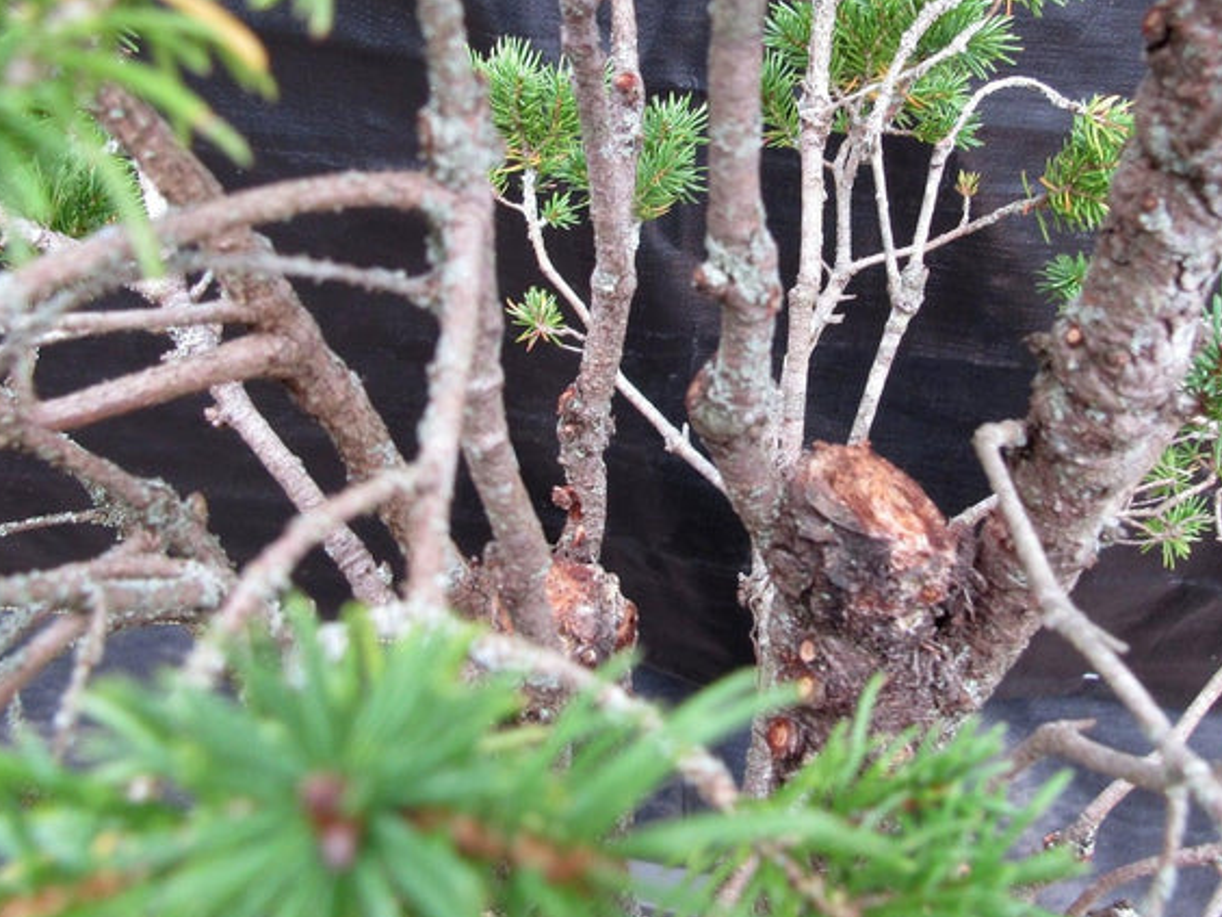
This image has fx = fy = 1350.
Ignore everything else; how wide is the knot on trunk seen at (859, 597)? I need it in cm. 3.4 cm.
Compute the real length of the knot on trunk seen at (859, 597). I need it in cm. 6.0 cm.
